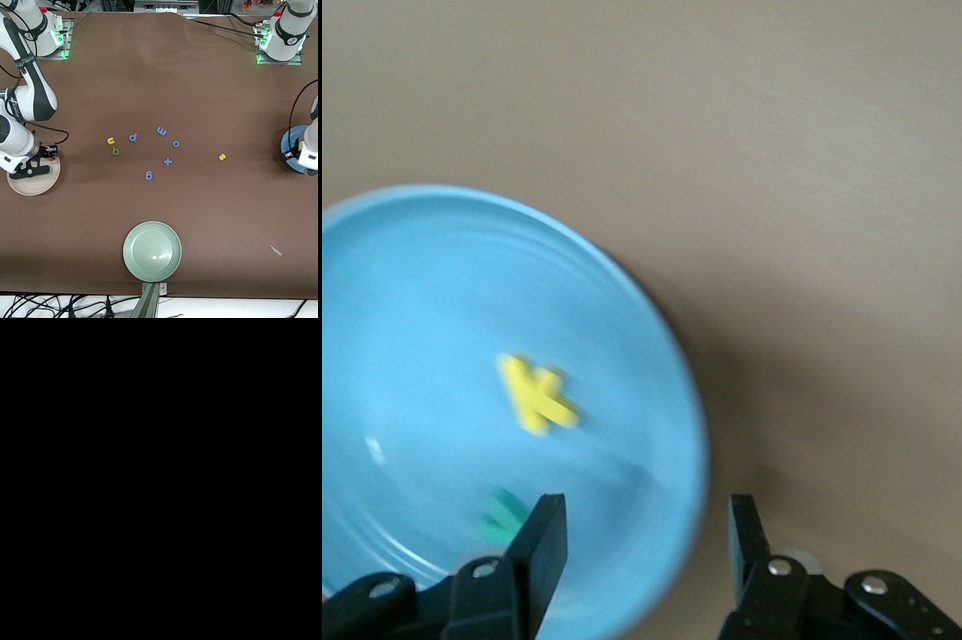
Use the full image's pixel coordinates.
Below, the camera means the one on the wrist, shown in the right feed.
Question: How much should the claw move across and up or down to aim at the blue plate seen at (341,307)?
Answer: 13.1 cm left, 6.5 cm up

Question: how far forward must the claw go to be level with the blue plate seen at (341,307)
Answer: 5.6 cm

